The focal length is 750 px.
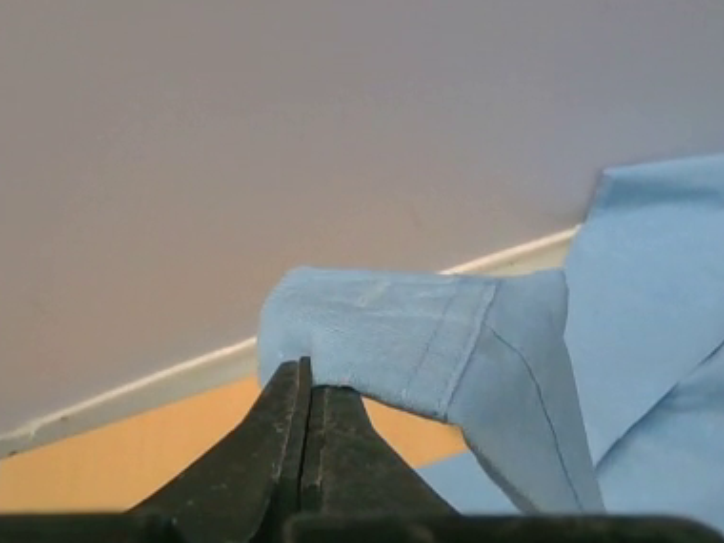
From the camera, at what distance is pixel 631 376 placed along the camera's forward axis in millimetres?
464

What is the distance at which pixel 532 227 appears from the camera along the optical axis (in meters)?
0.566

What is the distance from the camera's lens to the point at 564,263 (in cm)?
54.8

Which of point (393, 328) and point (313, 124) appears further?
point (313, 124)

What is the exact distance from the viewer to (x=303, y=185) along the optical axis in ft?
1.649

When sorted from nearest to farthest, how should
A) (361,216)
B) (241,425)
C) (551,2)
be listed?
(241,425) → (551,2) → (361,216)

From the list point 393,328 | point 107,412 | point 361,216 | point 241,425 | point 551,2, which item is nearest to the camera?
point 241,425

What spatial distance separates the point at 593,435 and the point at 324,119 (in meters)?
0.253

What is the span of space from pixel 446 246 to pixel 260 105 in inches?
7.72

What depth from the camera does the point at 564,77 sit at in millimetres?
455

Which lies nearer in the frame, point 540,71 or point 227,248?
point 540,71

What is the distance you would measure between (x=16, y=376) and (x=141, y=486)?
15.7cm

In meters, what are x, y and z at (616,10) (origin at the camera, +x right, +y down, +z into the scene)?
(0.142, -0.146, 0.422)

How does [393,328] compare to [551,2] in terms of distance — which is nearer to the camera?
[393,328]

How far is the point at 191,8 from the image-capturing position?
389 millimetres

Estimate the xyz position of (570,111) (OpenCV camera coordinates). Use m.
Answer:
(0.132, -0.101, 0.478)

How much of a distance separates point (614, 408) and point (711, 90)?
0.211 m

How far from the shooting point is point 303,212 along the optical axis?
52.3 centimetres

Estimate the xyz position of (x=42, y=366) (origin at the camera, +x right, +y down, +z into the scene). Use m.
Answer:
(-0.276, 0.083, 0.635)

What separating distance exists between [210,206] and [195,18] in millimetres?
146

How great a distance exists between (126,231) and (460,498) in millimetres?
289

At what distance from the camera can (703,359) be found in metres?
0.446

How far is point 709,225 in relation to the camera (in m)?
0.514
